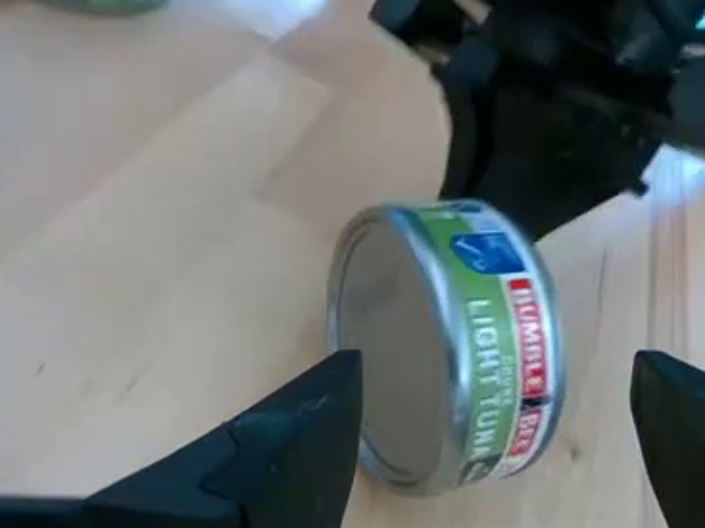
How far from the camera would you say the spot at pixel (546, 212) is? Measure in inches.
7.9 inches
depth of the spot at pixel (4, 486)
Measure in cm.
16.6 centimeters
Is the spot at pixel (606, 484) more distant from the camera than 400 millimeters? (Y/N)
N
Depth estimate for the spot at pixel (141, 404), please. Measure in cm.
19.0 centimeters
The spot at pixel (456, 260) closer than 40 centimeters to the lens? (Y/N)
Y
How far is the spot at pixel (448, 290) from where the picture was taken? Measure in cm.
14.4 centimeters
